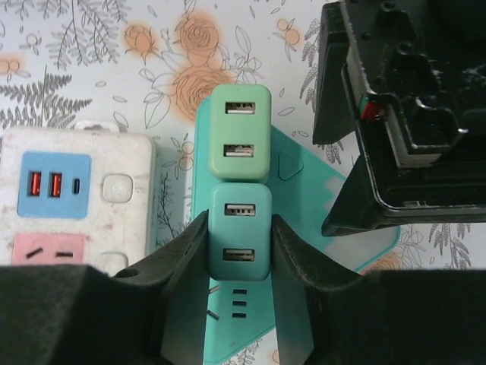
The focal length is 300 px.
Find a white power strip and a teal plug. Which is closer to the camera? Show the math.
White power strip: pixel (78, 189), depth ~ 15.7 cm
Teal plug: pixel (240, 205), depth ~ 12.1 cm
Compare the depths: 12.1 < 15.7
Closer: teal plug
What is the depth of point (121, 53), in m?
0.195
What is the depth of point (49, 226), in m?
0.153
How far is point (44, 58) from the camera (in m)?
0.187
